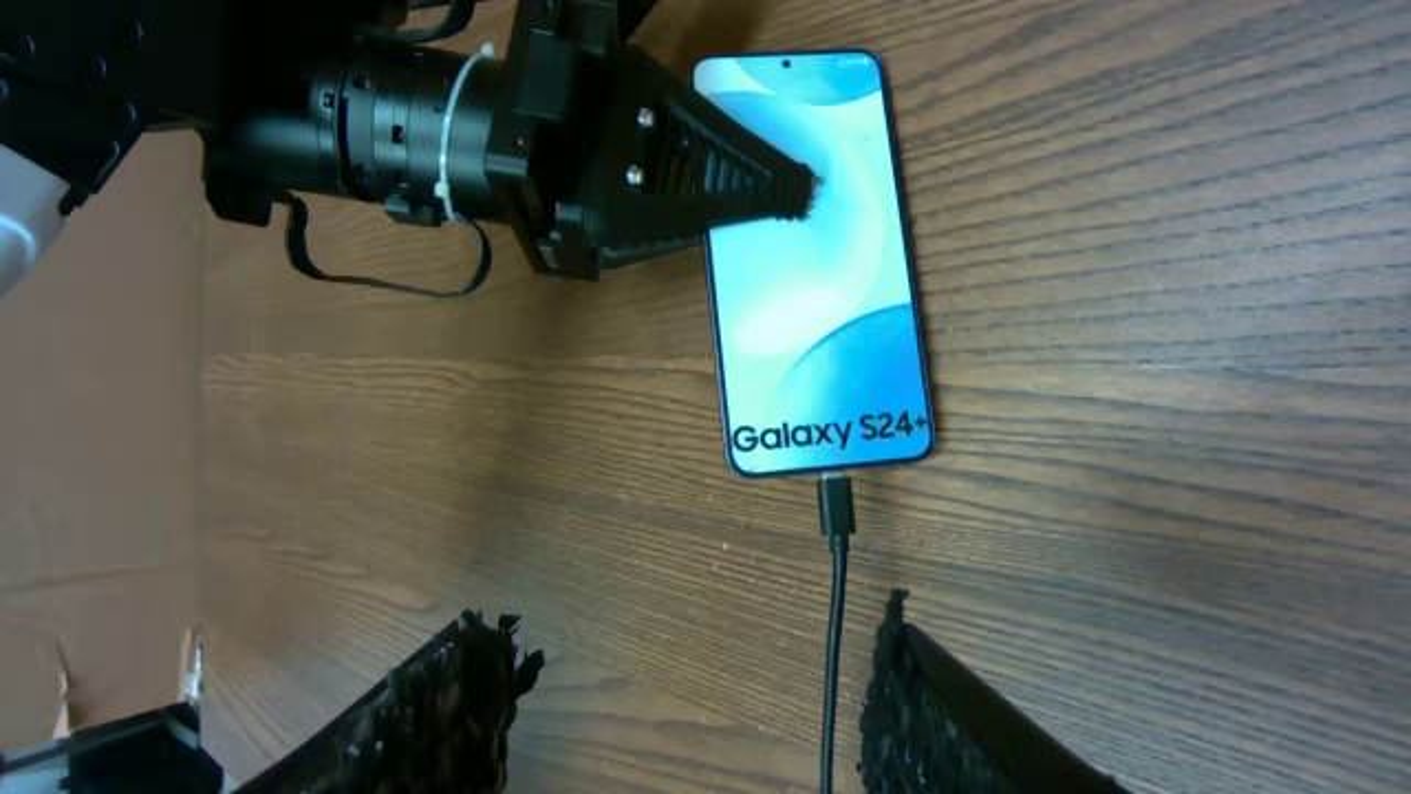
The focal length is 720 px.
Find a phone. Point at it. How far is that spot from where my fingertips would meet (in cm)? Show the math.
Where the fingertips would meet: at (697, 657), depth ~ 9.5 cm
Phone: at (821, 356), depth ~ 26.1 cm
Forward = object depth - fingertip depth = 26.1 - 9.5 = 16.6 cm
Right of the fingertips ~ 4.5 cm
Down from the fingertips ~ -4.9 cm
Total distance = sqrt(forward**2 + right**2 + down**2) = sqrt(16.6**2 + 4.5**2 + (-4.9)**2) = 17.9 cm
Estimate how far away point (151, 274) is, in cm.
73.7
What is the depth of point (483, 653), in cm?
8.1
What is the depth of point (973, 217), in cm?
25.8
